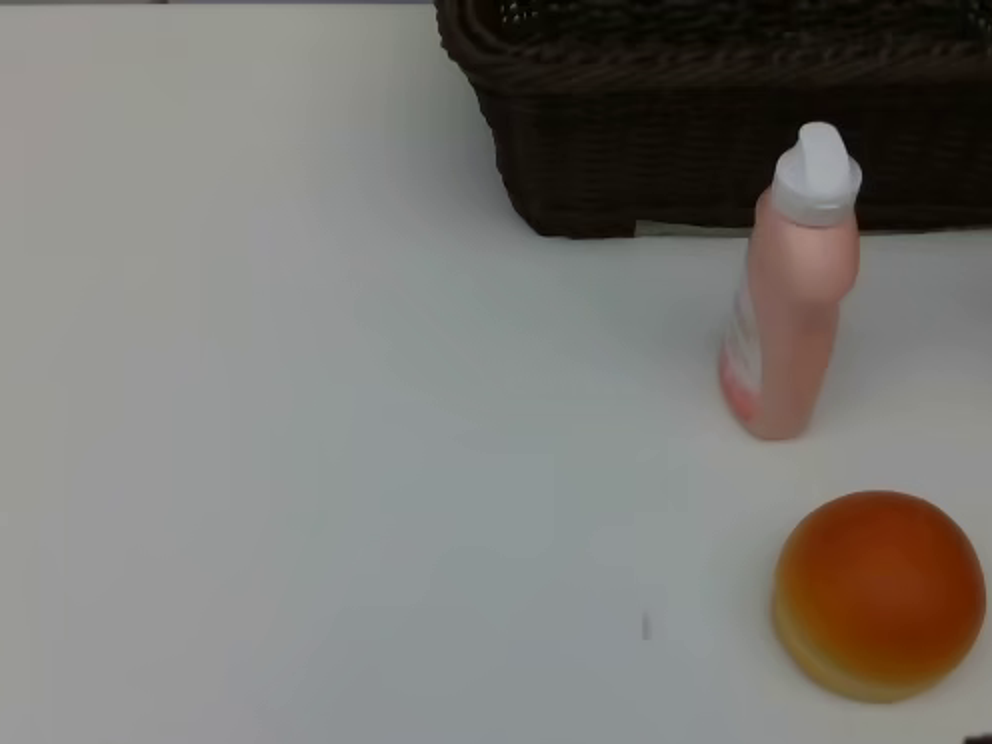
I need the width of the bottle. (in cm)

roughly 4 centimeters

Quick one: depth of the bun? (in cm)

roughly 39 centimeters

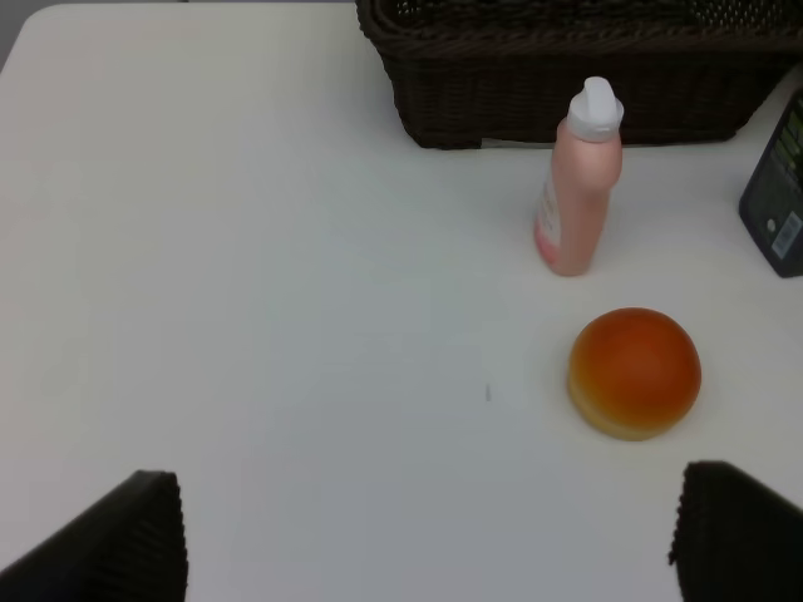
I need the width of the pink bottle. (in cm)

roughly 4 centimeters

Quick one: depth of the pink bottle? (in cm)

roughly 42 centimeters

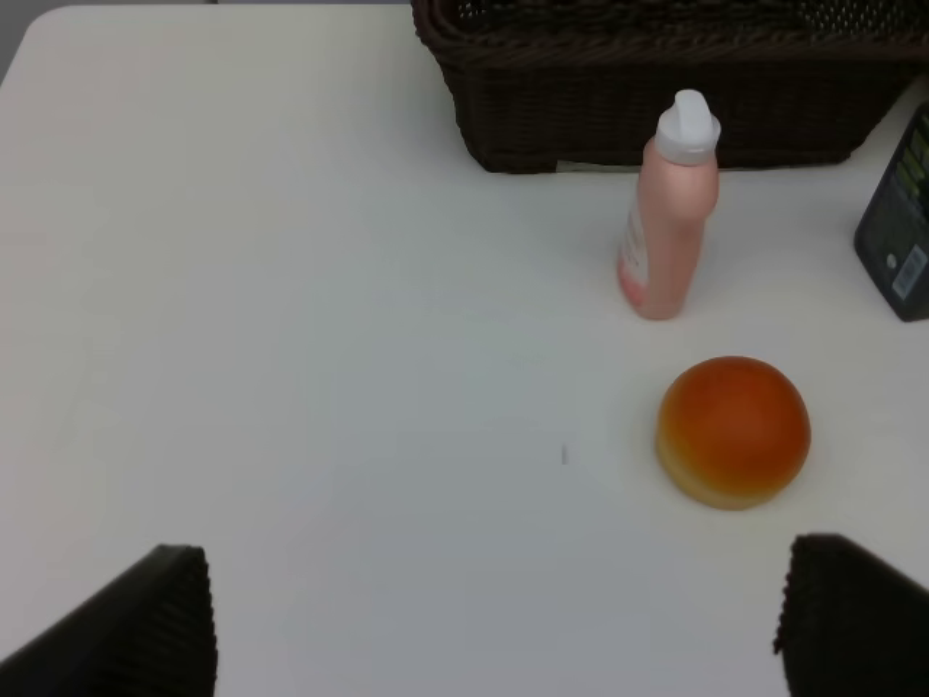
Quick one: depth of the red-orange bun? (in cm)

roughly 39 centimeters

